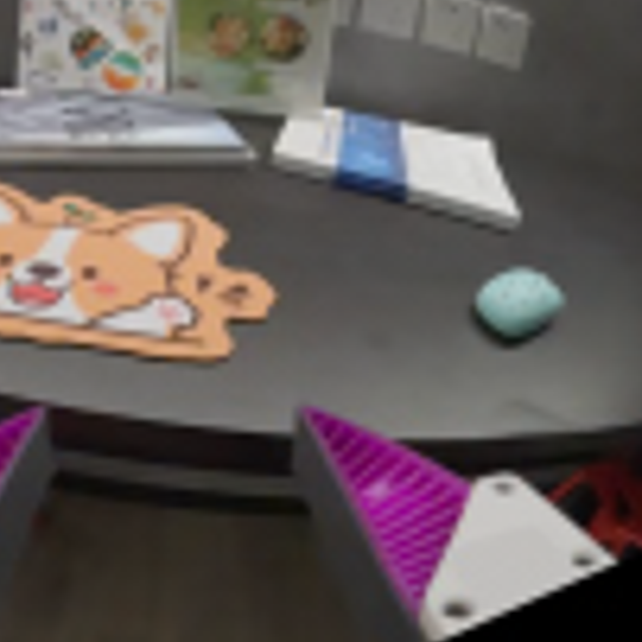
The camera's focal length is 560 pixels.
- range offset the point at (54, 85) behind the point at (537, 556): 21.7 in.
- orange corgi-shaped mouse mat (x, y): (73, 270)
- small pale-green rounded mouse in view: Yes.
